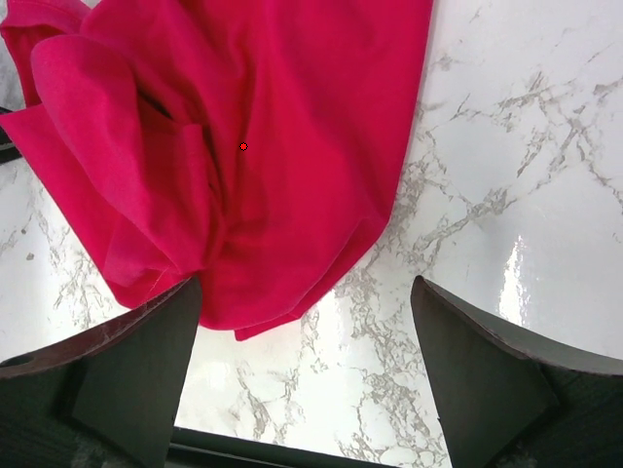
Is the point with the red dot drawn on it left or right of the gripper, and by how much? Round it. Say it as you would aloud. Four centimetres left
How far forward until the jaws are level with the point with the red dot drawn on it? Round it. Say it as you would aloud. Twelve centimetres
